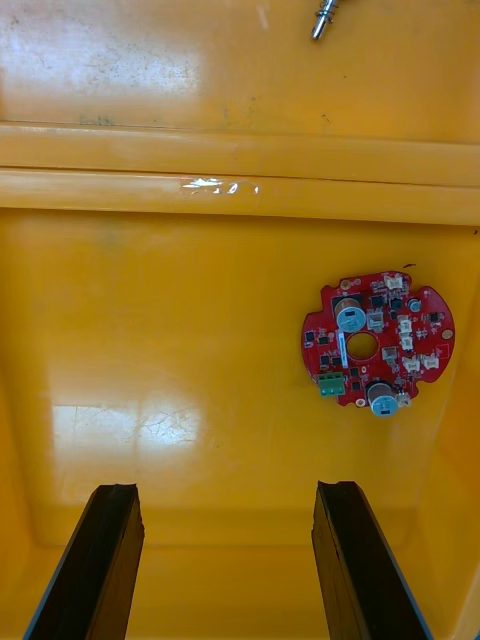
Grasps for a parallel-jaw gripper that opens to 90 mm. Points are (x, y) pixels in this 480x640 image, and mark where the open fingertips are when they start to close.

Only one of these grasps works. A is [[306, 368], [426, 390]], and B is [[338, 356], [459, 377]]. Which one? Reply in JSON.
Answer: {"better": "A", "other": "slips"}

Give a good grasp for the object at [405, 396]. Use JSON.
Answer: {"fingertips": [[299, 369], [423, 403]]}

